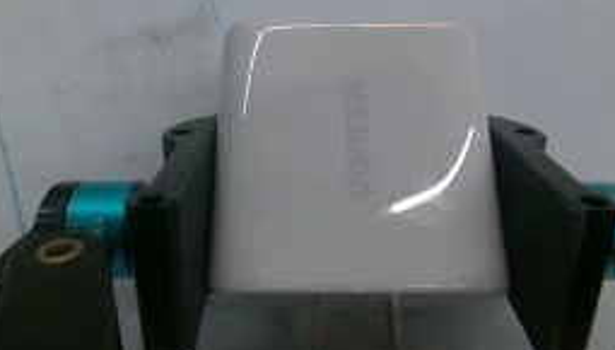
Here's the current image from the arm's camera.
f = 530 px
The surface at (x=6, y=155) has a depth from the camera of 11.5 centimeters.
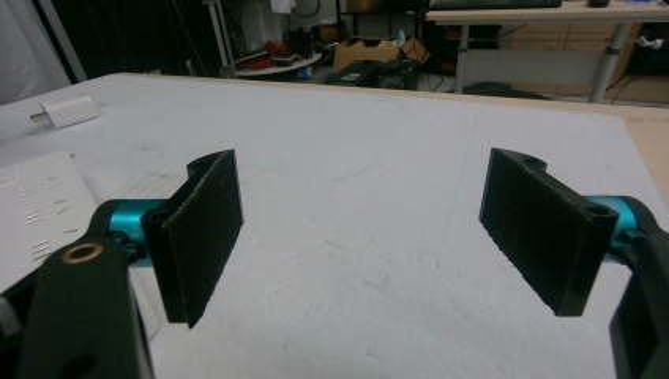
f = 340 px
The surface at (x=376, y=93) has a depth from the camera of 43.4 centimeters.
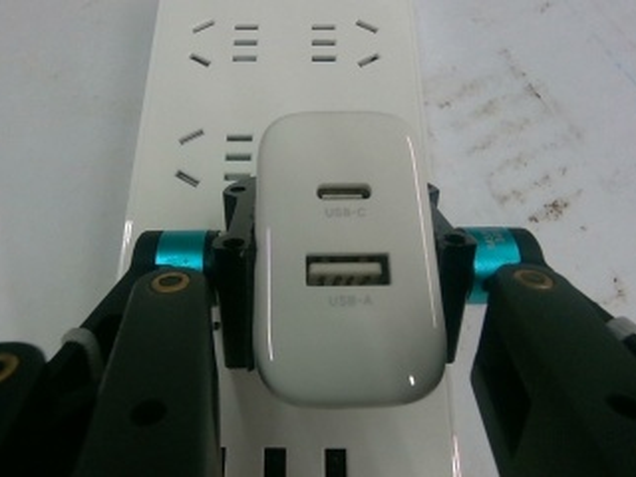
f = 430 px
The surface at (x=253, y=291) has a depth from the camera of 8.5 centimeters.
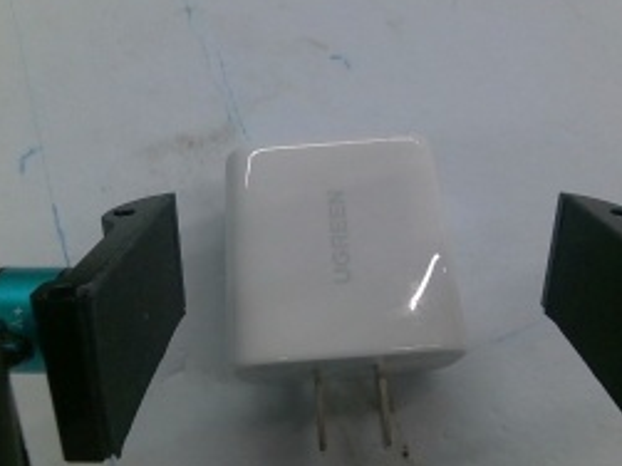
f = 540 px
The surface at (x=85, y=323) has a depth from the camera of 7.0 centimeters.
